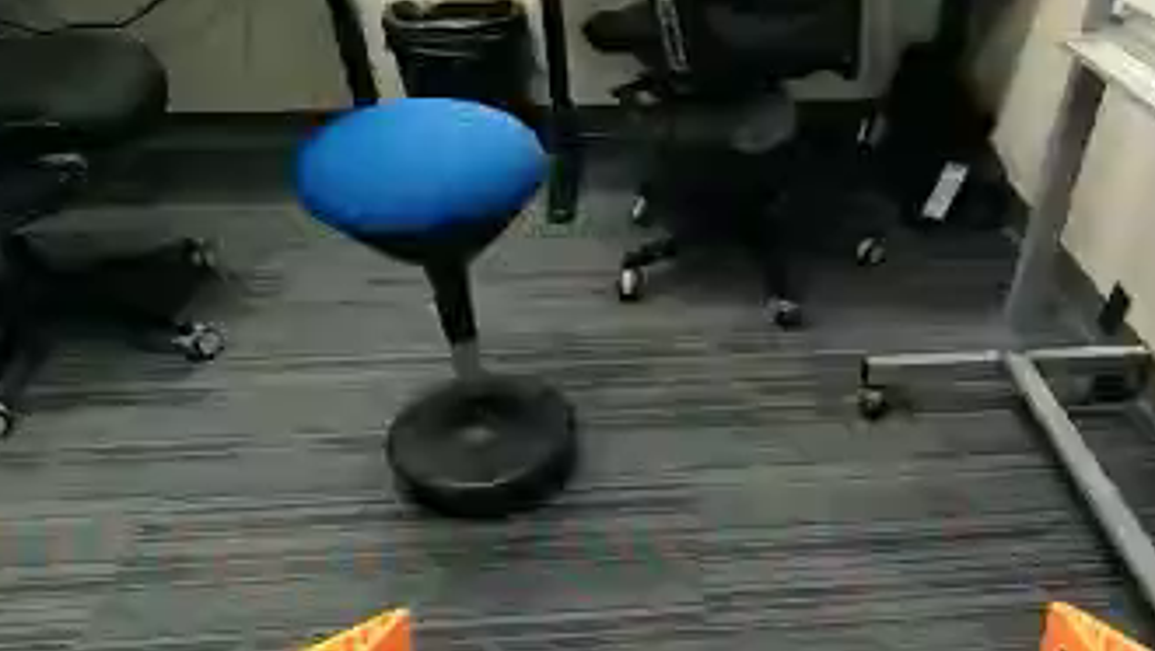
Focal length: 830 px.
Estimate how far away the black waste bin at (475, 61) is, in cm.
226.4
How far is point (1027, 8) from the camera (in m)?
2.06
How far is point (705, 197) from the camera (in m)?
2.20
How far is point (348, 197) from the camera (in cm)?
103.5
